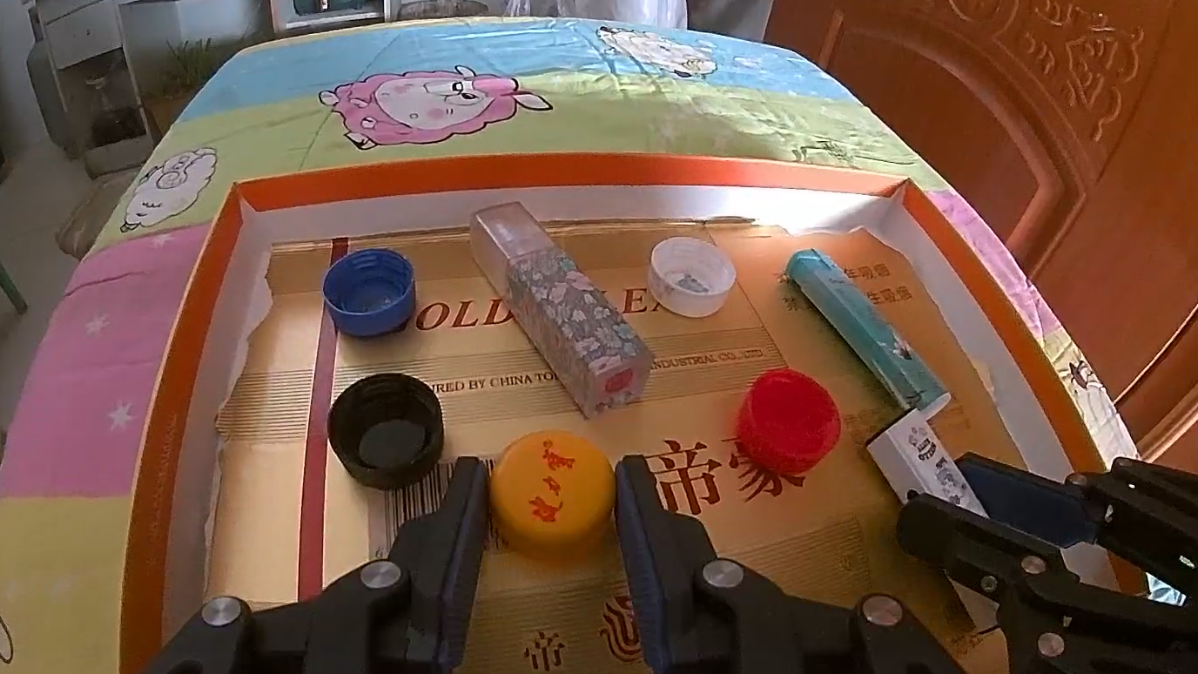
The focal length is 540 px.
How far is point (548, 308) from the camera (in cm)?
15.0
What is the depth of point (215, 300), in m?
0.14
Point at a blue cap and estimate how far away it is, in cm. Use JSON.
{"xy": [370, 293], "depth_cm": 16.6}
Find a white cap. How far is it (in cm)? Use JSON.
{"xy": [690, 277], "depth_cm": 17.8}
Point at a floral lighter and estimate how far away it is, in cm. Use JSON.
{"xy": [568, 319], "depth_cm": 14.7}
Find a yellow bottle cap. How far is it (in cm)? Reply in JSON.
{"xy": [553, 503], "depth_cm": 11.4}
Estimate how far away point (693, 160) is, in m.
0.19
